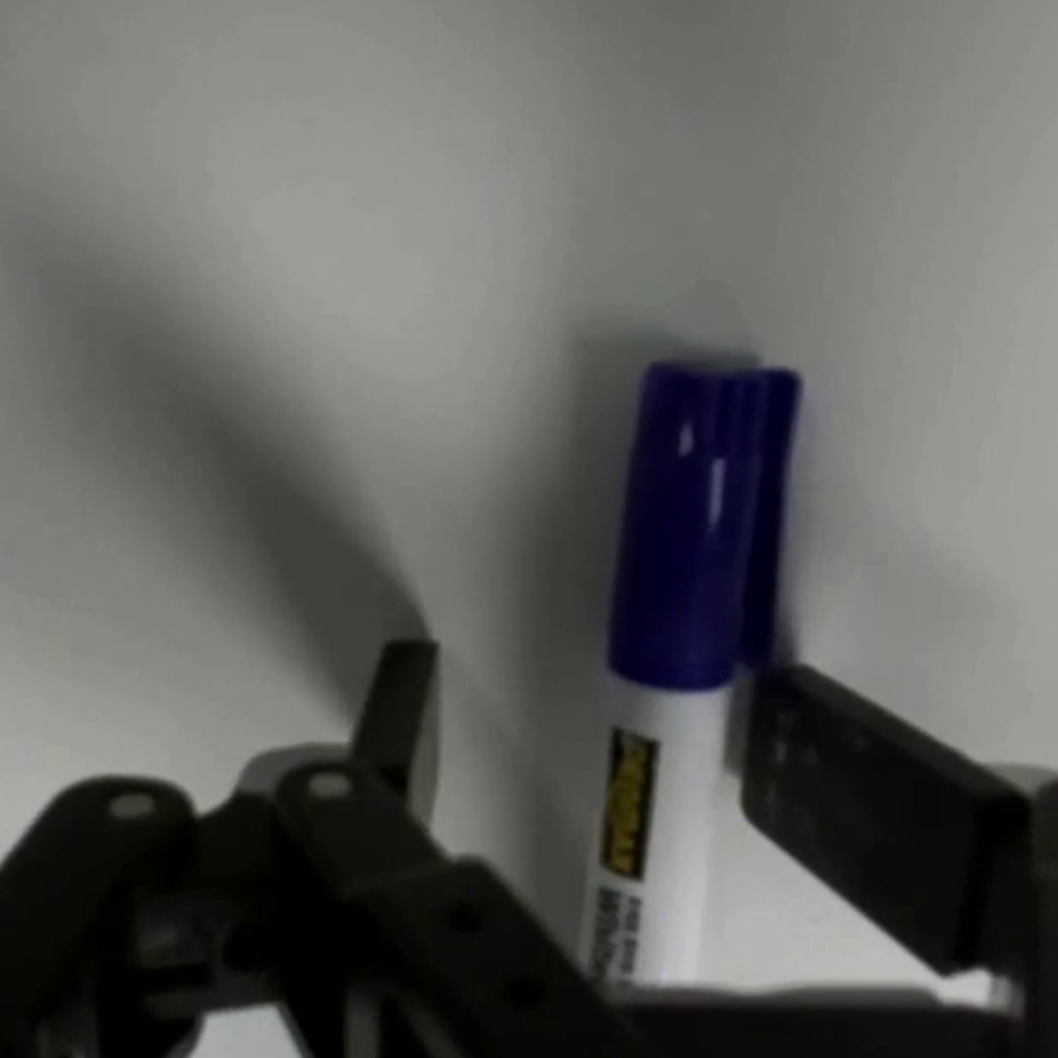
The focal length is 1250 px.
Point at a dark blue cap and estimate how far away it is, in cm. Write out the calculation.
Location: (706, 414)
Endpoints: (685, 689), (719, 367)
Size in pixels = sqrt((719 - 685)**2 + (689 - 367)**2) = 324 px
Real size ~ 3.9 cm
Distance = focal length * real size / size in pixels = 1250 * 3.9 / 324 = 15.0 cm
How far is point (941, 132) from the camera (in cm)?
14.1
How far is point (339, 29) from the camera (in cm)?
14.4
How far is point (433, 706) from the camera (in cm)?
15.5
